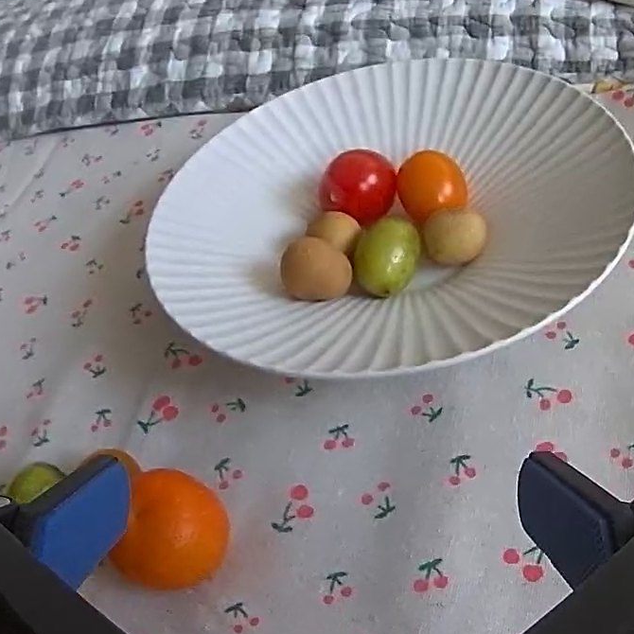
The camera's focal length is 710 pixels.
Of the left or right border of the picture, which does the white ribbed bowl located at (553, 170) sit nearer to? right
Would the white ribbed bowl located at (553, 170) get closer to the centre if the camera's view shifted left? no
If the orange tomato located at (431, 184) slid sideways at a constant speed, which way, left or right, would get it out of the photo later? left
